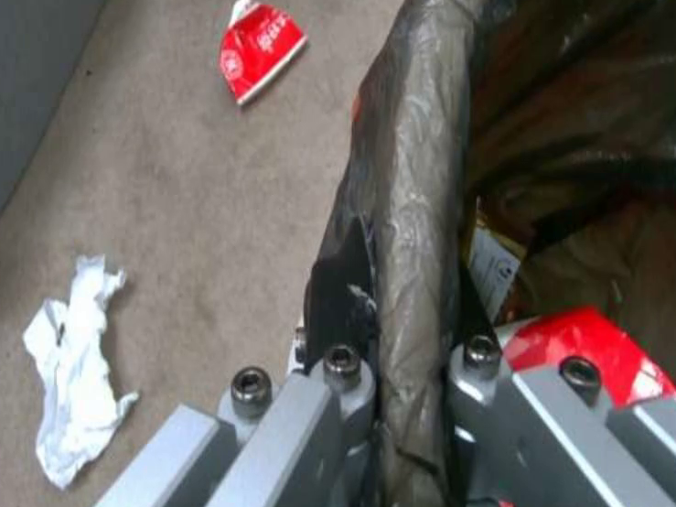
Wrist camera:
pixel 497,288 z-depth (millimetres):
291
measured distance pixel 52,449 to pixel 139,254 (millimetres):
202
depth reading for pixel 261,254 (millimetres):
577
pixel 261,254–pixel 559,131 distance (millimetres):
406
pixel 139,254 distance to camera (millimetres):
581
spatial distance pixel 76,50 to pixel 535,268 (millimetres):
771
